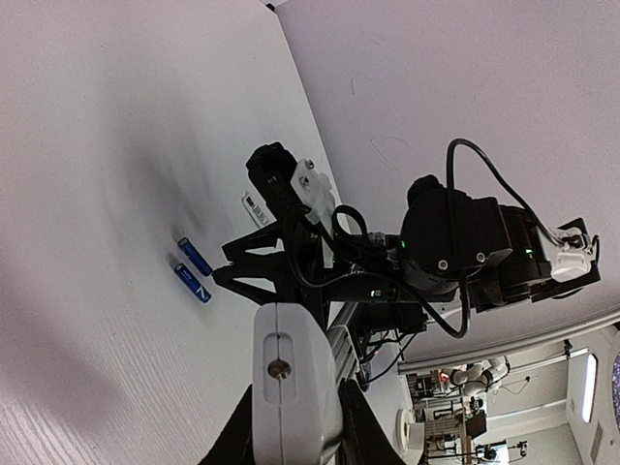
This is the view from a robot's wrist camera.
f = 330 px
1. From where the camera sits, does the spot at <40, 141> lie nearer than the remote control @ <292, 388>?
No.
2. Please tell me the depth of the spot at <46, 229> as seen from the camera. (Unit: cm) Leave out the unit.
17.0
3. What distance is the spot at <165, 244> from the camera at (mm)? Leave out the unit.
267
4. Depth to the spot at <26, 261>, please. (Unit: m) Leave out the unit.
0.153
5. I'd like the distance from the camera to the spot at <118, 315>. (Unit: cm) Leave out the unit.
20.6
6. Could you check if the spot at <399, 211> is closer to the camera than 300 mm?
No.
